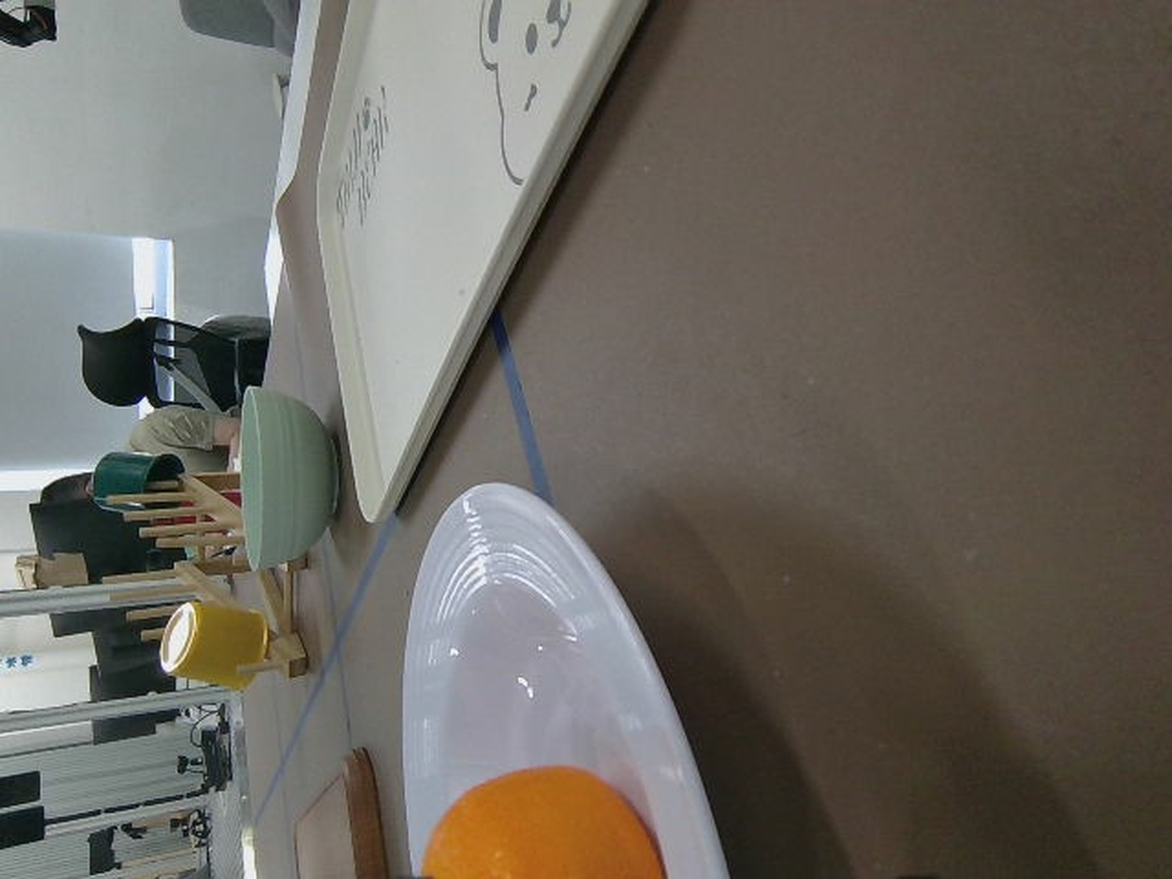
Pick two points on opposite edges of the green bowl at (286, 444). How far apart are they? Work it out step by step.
True span ≈ 11.4 cm
Edges: (289, 398), (289, 559)
Span in pixels = 559 - 398 = 161 px
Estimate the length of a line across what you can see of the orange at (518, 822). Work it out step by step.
True span ≈ 5.2 cm
Edges: (440, 822), (640, 822)
Span in pixels = 640 - 440 = 200 px
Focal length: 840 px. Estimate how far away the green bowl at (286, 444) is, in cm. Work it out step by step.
Distance = focal length * true span / span in pixels = 840 * 11.4 / 161 = 59.5 cm
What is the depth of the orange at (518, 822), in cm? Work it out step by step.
Distance = focal length * true span / span in pixels = 840 * 5.2 / 200 = 21.8 cm
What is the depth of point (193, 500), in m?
0.919
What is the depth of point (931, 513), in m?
0.149
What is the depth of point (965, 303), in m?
0.142
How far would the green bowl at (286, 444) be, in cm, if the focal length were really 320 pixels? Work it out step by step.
Distance = focal length * true span / span in pixels = 320 * 11.4 / 161 = 22.7 cm
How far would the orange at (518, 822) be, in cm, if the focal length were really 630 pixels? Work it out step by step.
Distance = focal length * true span / span in pixels = 630 * 5.2 / 200 = 16.4 cm
